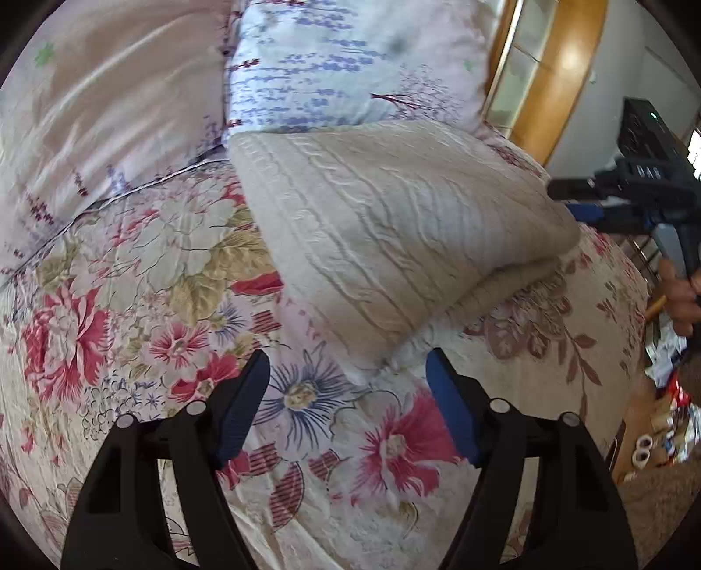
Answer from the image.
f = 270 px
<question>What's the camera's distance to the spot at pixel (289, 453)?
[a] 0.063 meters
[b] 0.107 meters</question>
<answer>[b] 0.107 meters</answer>
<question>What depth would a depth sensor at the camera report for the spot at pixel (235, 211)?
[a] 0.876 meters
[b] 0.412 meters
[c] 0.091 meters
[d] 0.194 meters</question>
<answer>[d] 0.194 meters</answer>
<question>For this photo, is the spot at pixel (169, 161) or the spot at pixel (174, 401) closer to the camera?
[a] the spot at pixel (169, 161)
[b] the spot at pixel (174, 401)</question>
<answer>[b] the spot at pixel (174, 401)</answer>
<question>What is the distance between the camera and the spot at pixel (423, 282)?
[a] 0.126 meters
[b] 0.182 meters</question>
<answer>[a] 0.126 meters</answer>
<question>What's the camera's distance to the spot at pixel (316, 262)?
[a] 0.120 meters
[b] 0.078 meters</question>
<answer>[a] 0.120 meters</answer>
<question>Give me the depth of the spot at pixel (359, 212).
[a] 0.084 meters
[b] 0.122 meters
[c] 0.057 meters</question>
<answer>[b] 0.122 meters</answer>
